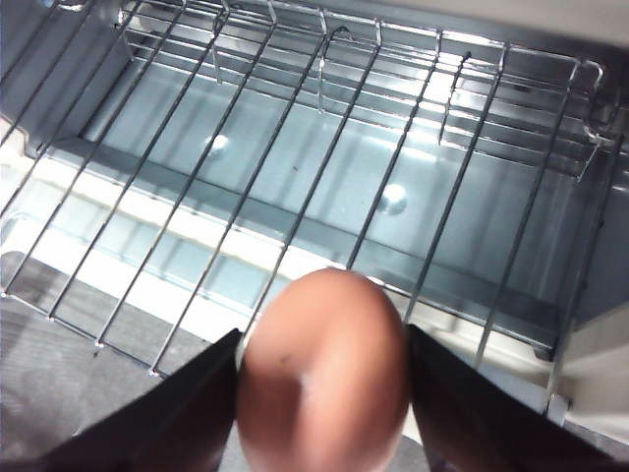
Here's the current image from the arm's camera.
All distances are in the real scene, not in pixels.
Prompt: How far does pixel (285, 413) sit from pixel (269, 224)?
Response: approx. 150 millimetres

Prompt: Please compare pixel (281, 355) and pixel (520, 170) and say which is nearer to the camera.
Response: pixel (281, 355)

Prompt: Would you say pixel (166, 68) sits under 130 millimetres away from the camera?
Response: no

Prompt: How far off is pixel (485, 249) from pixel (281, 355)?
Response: approx. 154 millimetres

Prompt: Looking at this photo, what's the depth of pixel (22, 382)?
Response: approx. 231 millimetres

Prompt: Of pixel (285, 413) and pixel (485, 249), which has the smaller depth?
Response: pixel (285, 413)

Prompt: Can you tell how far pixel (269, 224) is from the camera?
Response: approx. 233 millimetres

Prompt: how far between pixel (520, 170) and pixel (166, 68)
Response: approx. 230 millimetres

